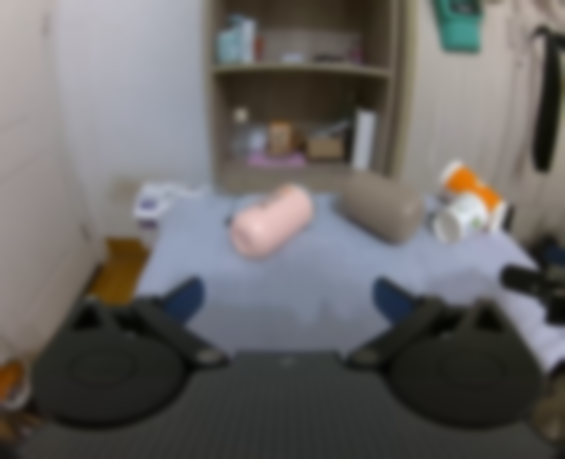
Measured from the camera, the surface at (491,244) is 33cm away.
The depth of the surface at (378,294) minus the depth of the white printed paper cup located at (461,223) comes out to -18cm.
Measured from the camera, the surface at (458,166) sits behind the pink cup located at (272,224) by 12cm.
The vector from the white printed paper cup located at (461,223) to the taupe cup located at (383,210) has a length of 12cm.
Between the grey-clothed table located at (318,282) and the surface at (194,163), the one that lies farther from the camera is the surface at (194,163).
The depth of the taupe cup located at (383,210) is 32cm.
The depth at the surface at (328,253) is 33cm.
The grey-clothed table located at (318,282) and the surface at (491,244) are 31cm apart.
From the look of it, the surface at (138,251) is 133cm from the camera.
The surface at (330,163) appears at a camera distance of 81cm.
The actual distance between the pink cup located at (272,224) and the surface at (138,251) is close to 133cm.
